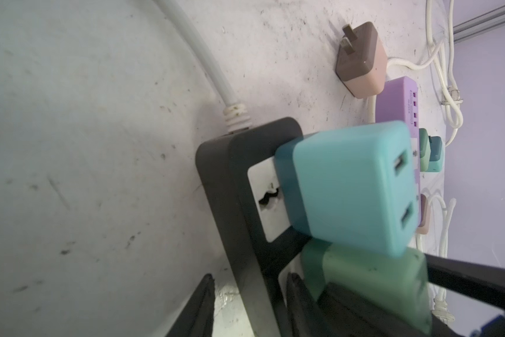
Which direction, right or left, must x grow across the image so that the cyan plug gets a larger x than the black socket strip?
Right
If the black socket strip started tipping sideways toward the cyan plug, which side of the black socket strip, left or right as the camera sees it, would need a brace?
Right
